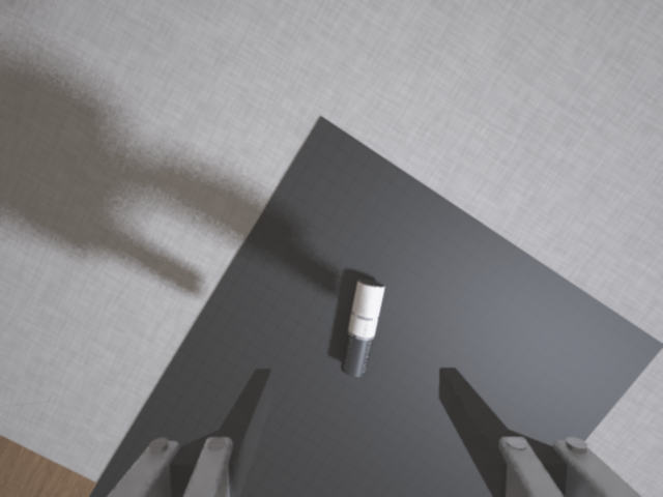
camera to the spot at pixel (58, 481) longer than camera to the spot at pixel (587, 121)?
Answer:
Yes
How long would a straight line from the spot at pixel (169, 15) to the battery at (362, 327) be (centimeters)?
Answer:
I get 18 cm.
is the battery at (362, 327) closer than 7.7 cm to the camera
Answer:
No
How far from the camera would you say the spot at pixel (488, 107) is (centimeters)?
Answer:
Its depth is about 18 cm.
